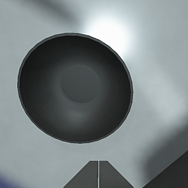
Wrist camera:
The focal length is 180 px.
- How big is the depth gap between the bowl at column 75, row 88 and the surface at column 127, row 15 (centimeters)?
- About 4 centimetres.
- How big is the depth gap between the surface at column 87, row 110 and the surface at column 158, row 15 (centimeters)?
- About 5 centimetres.
- How big is the depth gap between the surface at column 53, row 175 and the surface at column 165, row 134 (centimeters)?
- About 6 centimetres.
- Which is at less depth: the surface at column 69, row 122 or the surface at column 58, row 3?
- The surface at column 58, row 3.
- What's the distance between the bowl at column 75, row 88 and the surface at column 58, row 3 (centimeters)?
- About 12 centimetres.
